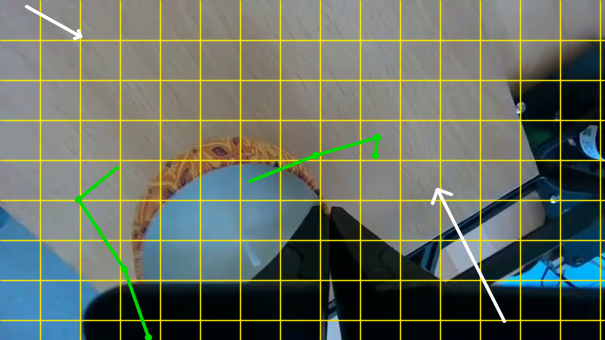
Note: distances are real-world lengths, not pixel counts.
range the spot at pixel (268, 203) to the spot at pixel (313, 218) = 0.029 m
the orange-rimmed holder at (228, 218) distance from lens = 0.118 m
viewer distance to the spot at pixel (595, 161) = 0.269 m
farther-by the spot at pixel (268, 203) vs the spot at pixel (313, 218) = 0.024 m
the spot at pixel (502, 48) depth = 0.270 m
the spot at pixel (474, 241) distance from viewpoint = 0.319 m
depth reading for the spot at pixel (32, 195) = 0.116 m
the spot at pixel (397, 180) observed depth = 0.133 m
